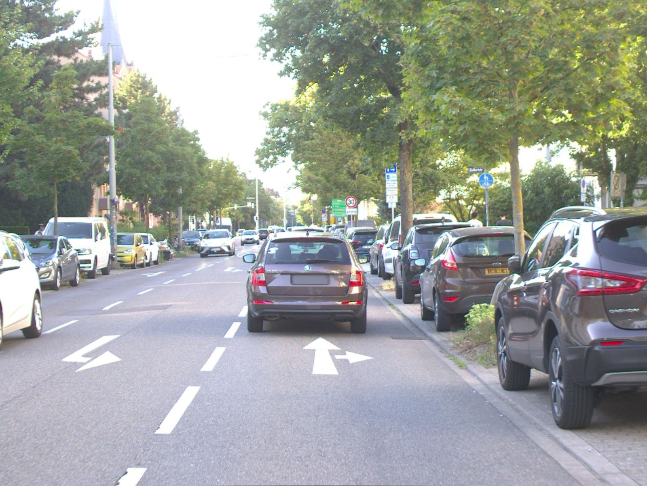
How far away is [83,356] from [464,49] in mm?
5635

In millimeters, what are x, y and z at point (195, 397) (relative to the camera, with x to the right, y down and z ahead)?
(-1131, 1362, 12276)

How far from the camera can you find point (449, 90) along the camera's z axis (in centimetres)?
1694

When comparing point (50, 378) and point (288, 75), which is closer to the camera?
point (50, 378)

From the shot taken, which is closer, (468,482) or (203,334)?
(468,482)

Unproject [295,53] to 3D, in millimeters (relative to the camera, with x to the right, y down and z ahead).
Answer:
(-668, -4534, 33331)

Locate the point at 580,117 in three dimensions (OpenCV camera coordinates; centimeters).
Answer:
(303, -147, 1639)

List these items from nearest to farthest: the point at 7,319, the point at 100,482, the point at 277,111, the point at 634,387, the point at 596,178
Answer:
the point at 100,482 → the point at 634,387 → the point at 7,319 → the point at 596,178 → the point at 277,111

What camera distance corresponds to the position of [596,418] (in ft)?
32.4

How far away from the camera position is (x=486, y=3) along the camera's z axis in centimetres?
1547

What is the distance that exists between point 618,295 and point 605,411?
0.94 metres

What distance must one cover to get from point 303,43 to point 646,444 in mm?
24431

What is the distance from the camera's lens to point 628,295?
9.47 meters

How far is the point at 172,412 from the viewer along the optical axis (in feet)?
37.0

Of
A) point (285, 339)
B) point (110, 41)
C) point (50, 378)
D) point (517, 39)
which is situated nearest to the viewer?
point (50, 378)

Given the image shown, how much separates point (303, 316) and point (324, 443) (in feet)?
30.0

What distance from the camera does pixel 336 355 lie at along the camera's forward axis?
655 inches

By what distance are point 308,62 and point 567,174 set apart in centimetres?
2856

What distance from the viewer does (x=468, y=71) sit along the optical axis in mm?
17050

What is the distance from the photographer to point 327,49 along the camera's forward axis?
104 ft

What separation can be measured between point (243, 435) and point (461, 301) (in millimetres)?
9458

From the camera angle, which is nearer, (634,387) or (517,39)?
(634,387)

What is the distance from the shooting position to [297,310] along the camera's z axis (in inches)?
740
